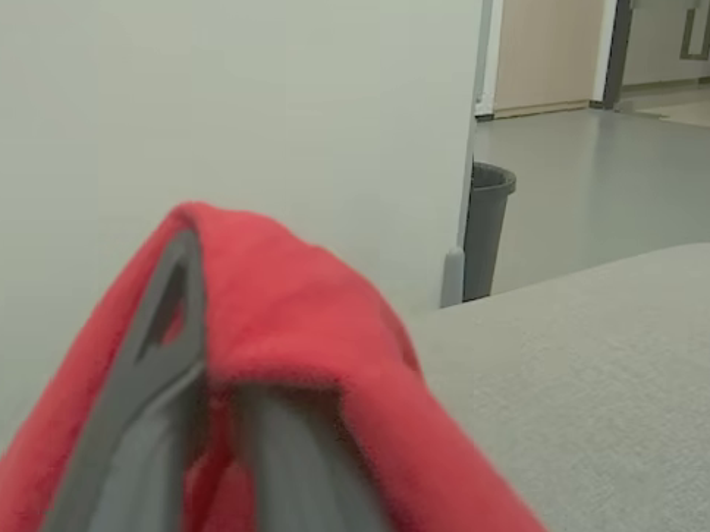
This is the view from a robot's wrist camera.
Question: What's the distance from my viewpoint to pixel (x=379, y=139) in meters? Return JSON.
Answer: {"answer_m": 1.14}

Question: What's the distance from my viewpoint to pixel (x=641, y=176) in meters? Return JSON.
Answer: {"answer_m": 3.03}

Question: What's the distance from my viewpoint to pixel (x=593, y=8) in meters? Return JSON.
Answer: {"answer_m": 4.21}

Question: What's the distance from my viewpoint to pixel (x=647, y=49) in meters? Return JSON.
Answer: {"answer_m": 4.60}

Question: What's the distance from my viewpoint to pixel (x=521, y=123) in meters? Return JSON.
Answer: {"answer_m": 3.87}

Question: What's the distance from my viewpoint to pixel (x=615, y=75) in meters? Return JSON.
Answer: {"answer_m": 4.37}

